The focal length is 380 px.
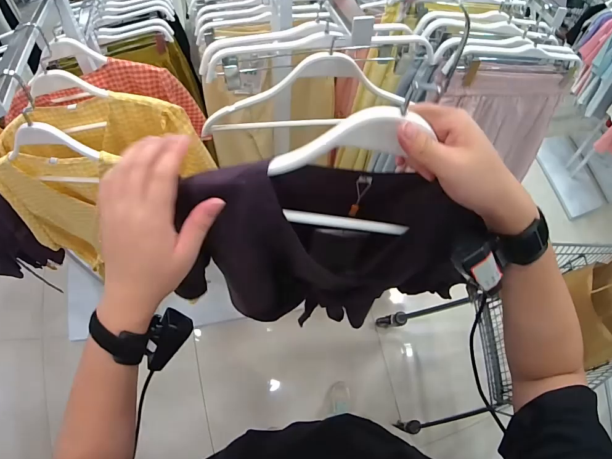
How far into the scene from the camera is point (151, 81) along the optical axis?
61.2 centimetres

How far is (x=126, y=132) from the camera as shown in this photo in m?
0.581

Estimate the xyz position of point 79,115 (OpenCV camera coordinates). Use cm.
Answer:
(-38.7, -19.0, 54.3)

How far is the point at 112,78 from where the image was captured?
1.915 feet

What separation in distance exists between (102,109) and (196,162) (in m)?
0.196

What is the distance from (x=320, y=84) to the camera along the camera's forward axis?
990mm

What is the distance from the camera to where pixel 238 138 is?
1131 millimetres

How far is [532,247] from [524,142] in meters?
0.584

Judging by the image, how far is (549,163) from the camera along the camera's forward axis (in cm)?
206.7

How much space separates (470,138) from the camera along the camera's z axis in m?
0.273

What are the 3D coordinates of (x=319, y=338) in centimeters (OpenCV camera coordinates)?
(6.2, 45.1, 152.7)

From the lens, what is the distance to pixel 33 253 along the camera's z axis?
898 mm

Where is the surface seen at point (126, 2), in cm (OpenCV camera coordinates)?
(-47.6, -60.8, 79.9)

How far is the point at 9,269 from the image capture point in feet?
3.008
